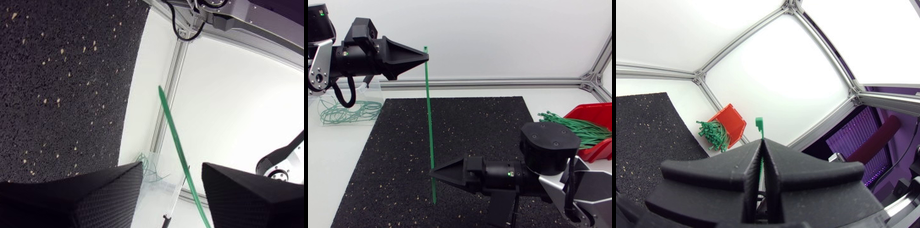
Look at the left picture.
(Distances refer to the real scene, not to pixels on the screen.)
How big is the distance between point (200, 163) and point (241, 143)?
20.5 cm

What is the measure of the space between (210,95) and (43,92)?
644mm

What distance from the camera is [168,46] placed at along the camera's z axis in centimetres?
59.7

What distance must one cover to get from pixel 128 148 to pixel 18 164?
395 millimetres

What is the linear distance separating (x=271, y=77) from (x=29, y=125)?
29.59 inches

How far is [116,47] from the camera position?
291 millimetres

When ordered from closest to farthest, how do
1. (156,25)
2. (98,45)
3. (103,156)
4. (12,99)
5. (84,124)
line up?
(12,99) < (98,45) < (84,124) < (103,156) < (156,25)

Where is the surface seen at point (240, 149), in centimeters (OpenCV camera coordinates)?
(37.0, 15.1, 73.8)

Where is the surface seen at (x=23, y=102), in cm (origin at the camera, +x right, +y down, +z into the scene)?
(-12.7, -1.2, 15.8)

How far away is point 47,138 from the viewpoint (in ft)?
0.675

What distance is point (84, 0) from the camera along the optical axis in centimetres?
18.3

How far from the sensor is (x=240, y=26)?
0.278m

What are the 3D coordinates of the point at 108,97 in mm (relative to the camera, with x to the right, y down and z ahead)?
(-74, -29, 324)

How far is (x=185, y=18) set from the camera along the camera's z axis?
0.529 metres

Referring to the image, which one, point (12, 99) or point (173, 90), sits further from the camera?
point (173, 90)

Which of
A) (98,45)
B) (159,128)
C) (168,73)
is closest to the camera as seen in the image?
(98,45)

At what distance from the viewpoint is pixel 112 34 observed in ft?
0.875

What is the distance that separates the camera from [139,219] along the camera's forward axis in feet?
1.646

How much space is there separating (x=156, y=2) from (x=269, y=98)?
0.579 meters

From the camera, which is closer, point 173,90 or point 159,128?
point 173,90

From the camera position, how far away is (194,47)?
0.696m

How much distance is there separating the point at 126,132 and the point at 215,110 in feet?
1.312

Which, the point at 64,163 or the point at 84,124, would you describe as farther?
the point at 84,124
